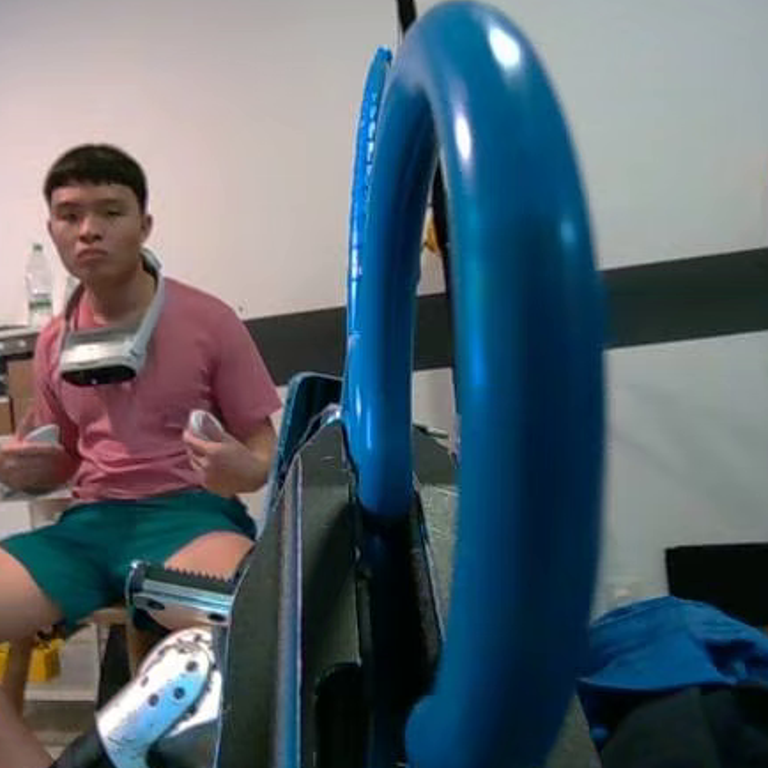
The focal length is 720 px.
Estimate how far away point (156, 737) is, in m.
0.246
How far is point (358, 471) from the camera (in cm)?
7.6
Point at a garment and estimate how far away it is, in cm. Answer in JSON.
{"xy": [122, 427], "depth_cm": 118.2}
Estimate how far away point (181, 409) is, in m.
1.172
